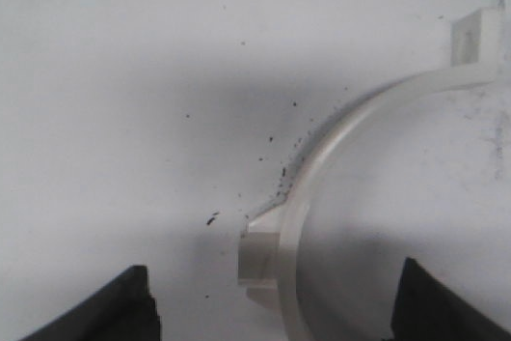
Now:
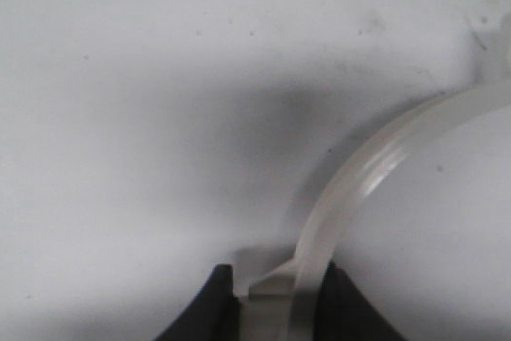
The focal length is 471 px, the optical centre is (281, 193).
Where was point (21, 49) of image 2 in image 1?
out of view
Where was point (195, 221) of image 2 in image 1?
out of view
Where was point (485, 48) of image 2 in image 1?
out of view
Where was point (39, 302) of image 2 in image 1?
out of view
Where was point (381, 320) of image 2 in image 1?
on the gripper
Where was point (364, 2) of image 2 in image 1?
out of view
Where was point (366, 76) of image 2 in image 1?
out of view
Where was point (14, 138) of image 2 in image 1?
out of view
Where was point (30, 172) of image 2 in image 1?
out of view
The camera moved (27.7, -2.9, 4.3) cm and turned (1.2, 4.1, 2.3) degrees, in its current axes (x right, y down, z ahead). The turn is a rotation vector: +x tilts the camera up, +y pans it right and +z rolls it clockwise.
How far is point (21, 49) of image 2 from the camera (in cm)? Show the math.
Match in image 1: out of view, so can't triangulate
Estimated depth: about 12.7 cm
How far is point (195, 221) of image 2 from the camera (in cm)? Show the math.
Match in image 1: out of view, so can't triangulate
Estimated depth: about 13.4 cm
